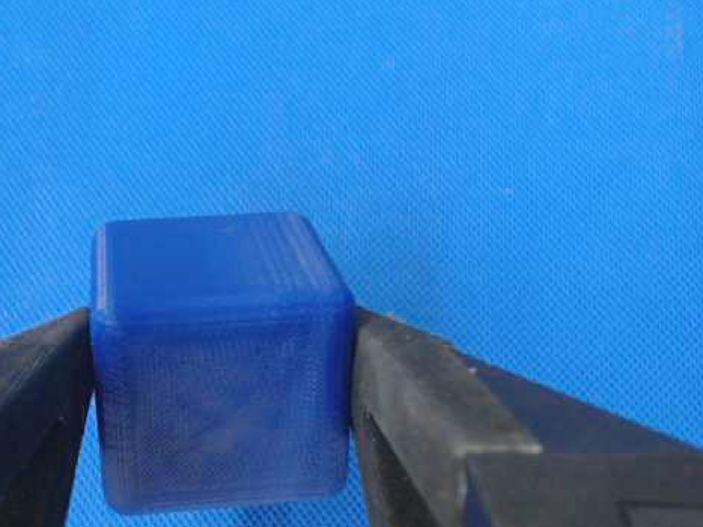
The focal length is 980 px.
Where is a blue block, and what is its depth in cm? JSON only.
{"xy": [223, 318], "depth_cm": 13.3}
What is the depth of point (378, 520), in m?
0.13
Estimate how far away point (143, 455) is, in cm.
14.2
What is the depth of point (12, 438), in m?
0.10
